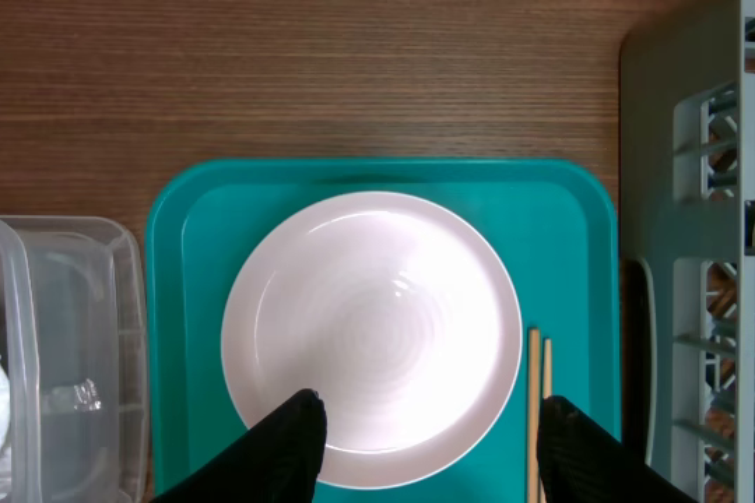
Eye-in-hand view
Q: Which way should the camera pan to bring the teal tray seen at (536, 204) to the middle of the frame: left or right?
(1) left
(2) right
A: 2
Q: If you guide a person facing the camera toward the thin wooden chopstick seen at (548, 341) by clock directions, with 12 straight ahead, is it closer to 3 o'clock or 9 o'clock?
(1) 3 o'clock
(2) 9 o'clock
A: 2
